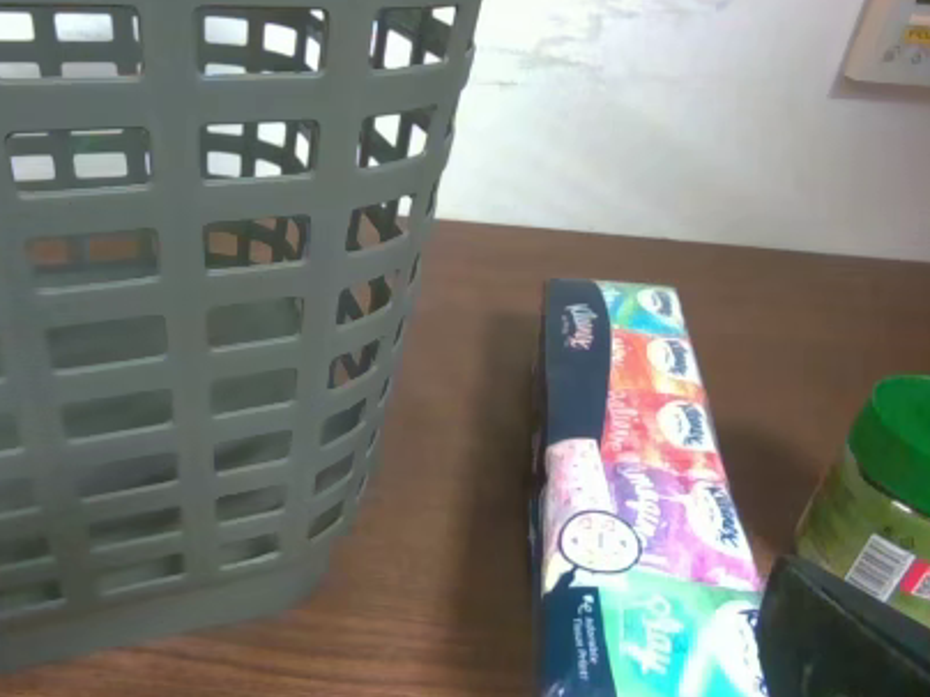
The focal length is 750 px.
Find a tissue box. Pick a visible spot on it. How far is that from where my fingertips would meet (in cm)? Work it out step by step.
Where the fingertips would meet: pixel (376, 596), depth ≈ 9.5 cm
Tissue box: pixel (643, 557), depth ≈ 24.5 cm
Forward = object depth - fingertip depth = 24.5 - 9.5 = 15.0 cm
Right of the fingertips ≈ 8.7 cm
Down from the fingertips ≈ 4.3 cm
Distance = sqrt(forward^2 + right^2 + down^2) = sqrt(15.0^2 + 8.7^2 + 4.3^2) = 17.9 cm
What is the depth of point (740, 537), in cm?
25.7
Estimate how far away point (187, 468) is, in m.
0.209
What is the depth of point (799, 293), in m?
0.554
